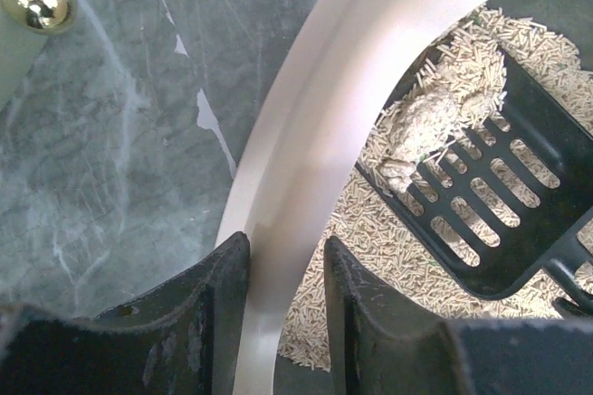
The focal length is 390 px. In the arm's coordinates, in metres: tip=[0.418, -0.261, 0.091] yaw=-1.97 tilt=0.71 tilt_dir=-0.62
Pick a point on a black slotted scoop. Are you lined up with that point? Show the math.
Black slotted scoop: pixel (540, 244)
Spot straight below the gripper: (287, 240)
Offset right in the image ≈ 0.131 m
Offset up in the image ≈ -0.015 m
Image right, in the arm's axes = (cos(yaw), sin(yaw)) = (cos(-1.97), sin(-1.97)) = (-0.389, -0.921)
Image up, in the arm's axes = (-sin(yaw), cos(yaw)) = (0.921, -0.389)
Move = offset right × image right + offset up × image up = 0.131 × (-0.389, -0.921) + (-0.015) × (0.921, -0.389) = (-0.065, -0.115) m
Goal = tip + move = (0.418, -0.261) + (-0.065, -0.115) = (0.353, -0.376) m
Length of the move = √((-0.065)² + (-0.115)²) = 0.132 m
Lined up (within 0.02 m)? 0.132 ≥ 0.02, so no
